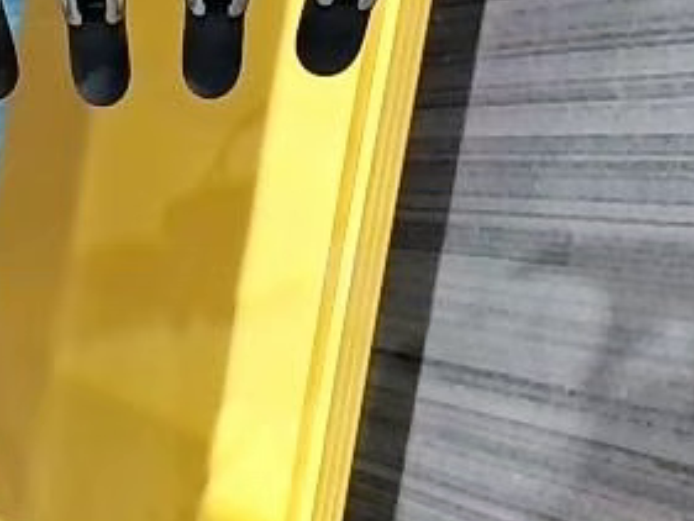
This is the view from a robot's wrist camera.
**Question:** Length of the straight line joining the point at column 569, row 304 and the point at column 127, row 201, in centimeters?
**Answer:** roughly 34.5 cm

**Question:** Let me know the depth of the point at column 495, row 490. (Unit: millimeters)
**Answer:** roughly 662 mm

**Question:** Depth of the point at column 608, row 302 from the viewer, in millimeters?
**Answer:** roughly 620 mm

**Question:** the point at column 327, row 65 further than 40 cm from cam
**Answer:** no

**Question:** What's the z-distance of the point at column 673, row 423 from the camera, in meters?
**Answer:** roughly 0.602 m

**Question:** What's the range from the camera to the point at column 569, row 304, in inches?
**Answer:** roughly 24.9 in

